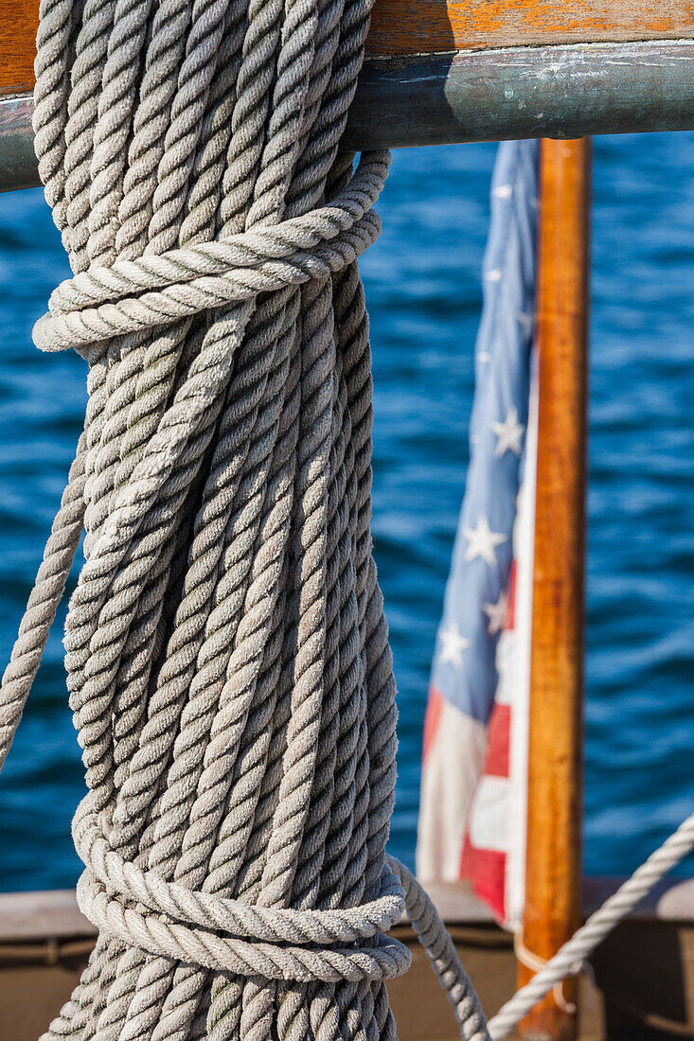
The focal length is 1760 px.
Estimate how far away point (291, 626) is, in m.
1.02
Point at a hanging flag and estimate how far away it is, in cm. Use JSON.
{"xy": [492, 584], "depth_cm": 184.4}
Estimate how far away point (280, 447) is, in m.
1.01
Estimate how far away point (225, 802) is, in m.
1.00
